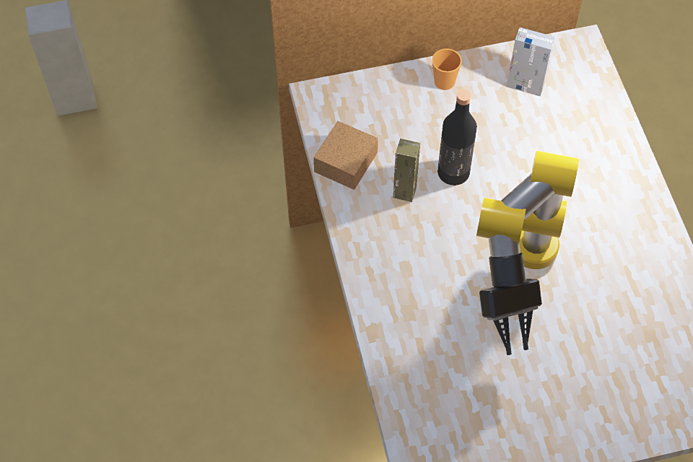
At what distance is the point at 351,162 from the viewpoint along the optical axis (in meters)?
2.808

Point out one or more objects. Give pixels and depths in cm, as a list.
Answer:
- cup (445,68): 299.1 cm
- bottle (458,142): 269.7 cm

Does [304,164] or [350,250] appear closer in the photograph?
[350,250]

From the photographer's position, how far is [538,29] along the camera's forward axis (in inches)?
128.22

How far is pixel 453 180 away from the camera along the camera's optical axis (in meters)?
2.832

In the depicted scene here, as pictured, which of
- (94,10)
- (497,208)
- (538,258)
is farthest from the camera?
(94,10)

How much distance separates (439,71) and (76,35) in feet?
4.629

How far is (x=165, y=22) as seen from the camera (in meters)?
4.251

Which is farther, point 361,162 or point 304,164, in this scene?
point 304,164

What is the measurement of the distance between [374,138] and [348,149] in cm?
6.7

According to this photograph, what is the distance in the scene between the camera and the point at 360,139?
2839 mm

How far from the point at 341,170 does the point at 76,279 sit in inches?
50.53

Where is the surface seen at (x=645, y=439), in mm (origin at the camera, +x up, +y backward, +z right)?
(-432, -2536, 619)

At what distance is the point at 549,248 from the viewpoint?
2724mm

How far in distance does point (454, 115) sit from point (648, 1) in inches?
75.06

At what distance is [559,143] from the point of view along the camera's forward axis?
2.907m

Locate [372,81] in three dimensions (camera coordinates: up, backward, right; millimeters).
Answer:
(367, -3001, 63)

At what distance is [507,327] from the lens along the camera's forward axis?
2513 mm
